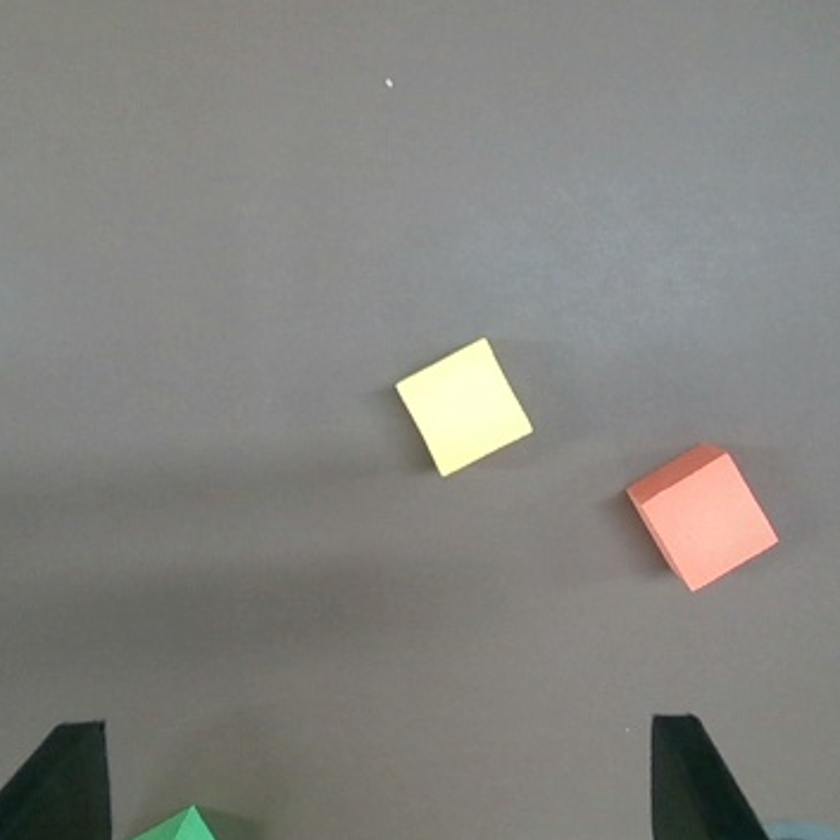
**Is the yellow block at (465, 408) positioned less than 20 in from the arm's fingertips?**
Yes.

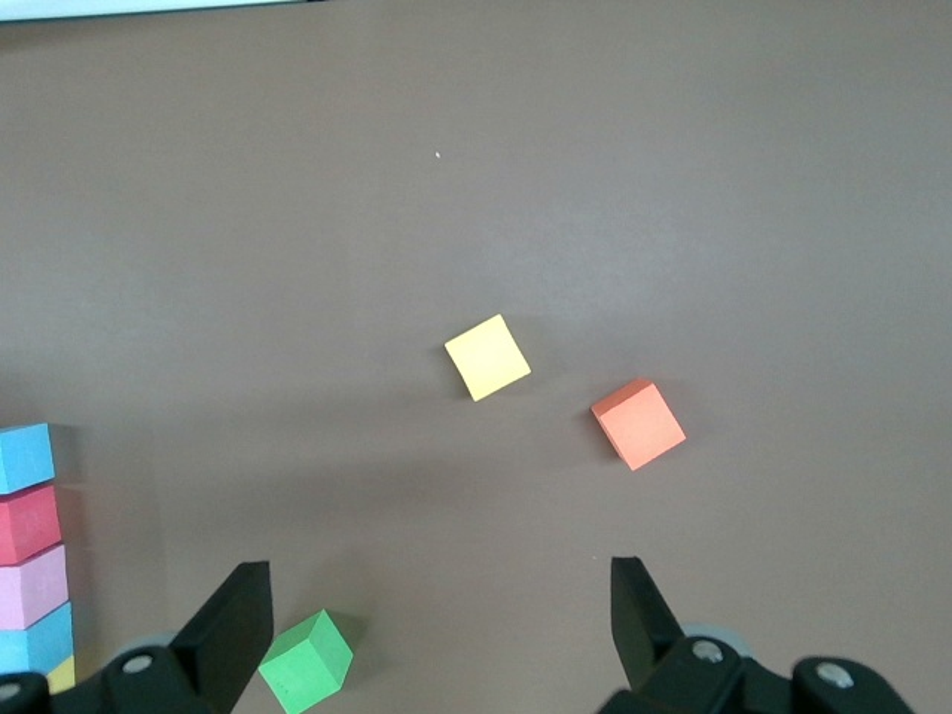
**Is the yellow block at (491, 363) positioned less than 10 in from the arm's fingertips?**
No.

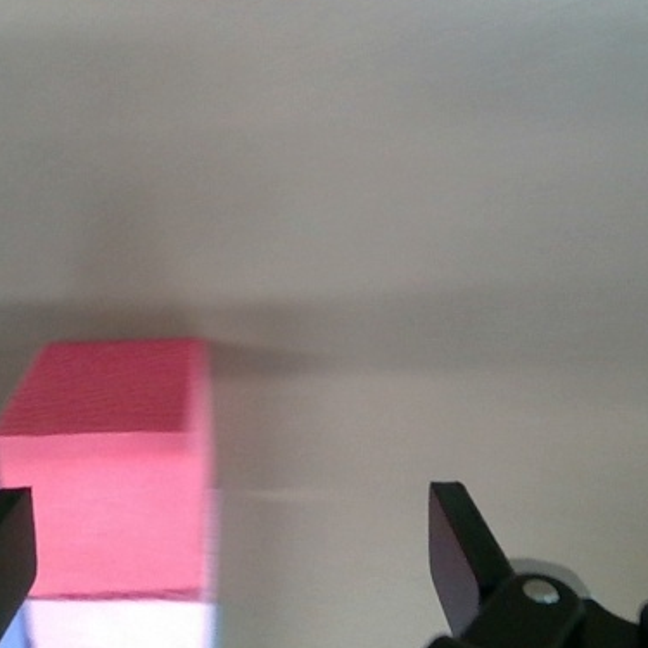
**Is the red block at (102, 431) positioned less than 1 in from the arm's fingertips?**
No.

